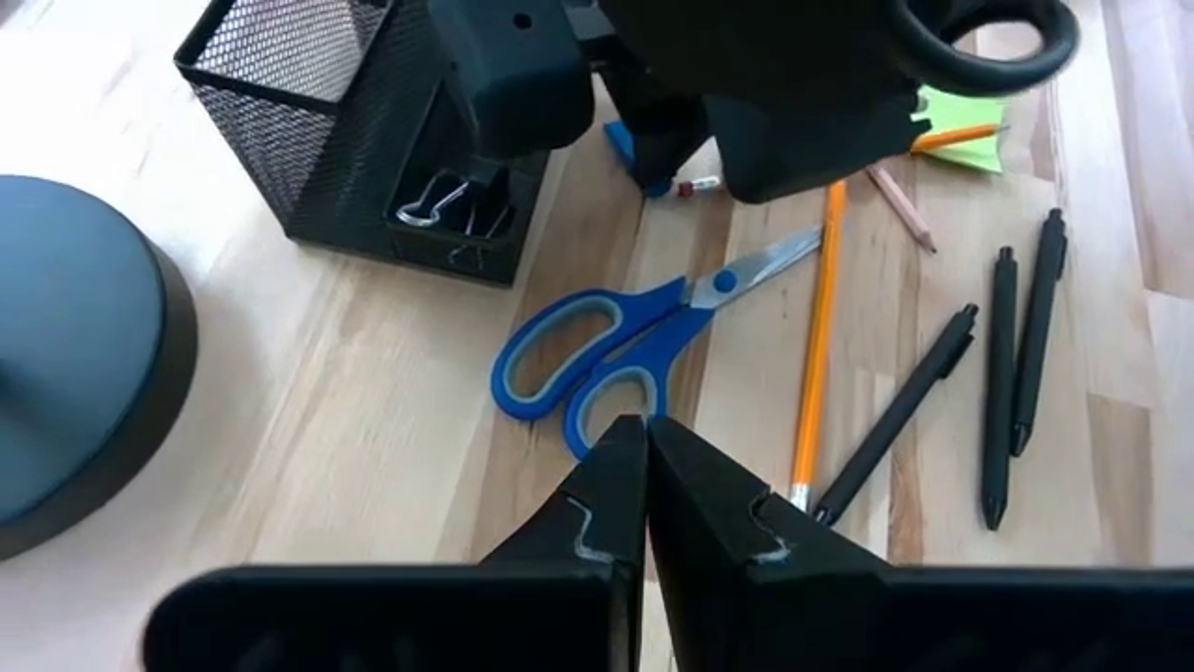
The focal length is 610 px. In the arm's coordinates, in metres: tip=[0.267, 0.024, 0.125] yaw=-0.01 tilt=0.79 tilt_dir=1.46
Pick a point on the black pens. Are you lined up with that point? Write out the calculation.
Black pens: pixel (997, 374)
Where the gripper would land if lowered vertically: (594, 540)
Gap right in the picture ≈ 0.183 m
Gap up in the picture ≈ 0.073 m
Picture right, in the arm's axes = (cos(yaw), sin(yaw)) = (cos(-0.01), sin(-0.01)) = (1.000, -0.010)
Picture up, in the arm's axes = (-sin(yaw), cos(yaw)) = (0.010, 1.000)
Move = gap right × picture right + gap up × picture up = 0.183 × (1.000, -0.010) + 0.073 × (0.010, 1.000) = (0.184, 0.071) m
New position = tip + move = (0.267, 0.024) + (0.184, 0.071) = (0.451, 0.095) m
Distance to move = √(0.184² + 0.071²) = 0.197 m
Lined up (within 0.02 m)? 0.197 ≥ 0.02, so no
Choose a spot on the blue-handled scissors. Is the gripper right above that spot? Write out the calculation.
Blue-handled scissors: pixel (668, 338)
Where the gripper would land if lowered vertically: (594, 540)
Gap right in the picture ≈ 0.031 m
Gap up in the picture ≈ 0.083 m
Picture right, in the arm's axes = (cos(yaw), sin(yaw)) = (cos(-0.01), sin(-0.01)) = (1.000, -0.010)
Picture up, in the arm's axes = (-sin(yaw), cos(yaw)) = (0.010, 1.000)
Move = gap right × picture right + gap up × picture up = 0.031 × (1.000, -0.010) + 0.083 × (0.010, 1.000) = (0.032, 0.083) m
New position = tip + move = (0.267, 0.024) + (0.032, 0.083) = (0.299, 0.107) m
Distance to move = √(0.032² + 0.083²) = 0.089 m
Lined up (within 0.02 m)? 0.089 ≥ 0.02, so no
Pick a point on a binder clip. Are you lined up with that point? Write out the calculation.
Binder clip: pixel (439, 196)
Where the gripper would land if lowered vertically: (594, 540)
Gap right in the picture ≈ -0.071 m
Gap up in the picture ≈ 0.140 m
Picture right, in the arm's axes = (cos(yaw), sin(yaw)) = (cos(-0.01), sin(-0.01)) = (1.000, -0.010)
Picture up, in the arm's axes = (-sin(yaw), cos(yaw)) = (0.010, 1.000)
Move = gap right × picture right + gap up × picture up = -0.071 × (1.000, -0.010) + 0.140 × (0.010, 1.000) = (-0.070, 0.141) m
New position = tip + move = (0.267, 0.024) + (-0.070, 0.141) = (0.197, 0.165) m
Distance to move = √((-0.070)² + 0.141²) = 0.157 m
Lined up (within 0.02 m)? 0.157 ≥ 0.02, so no
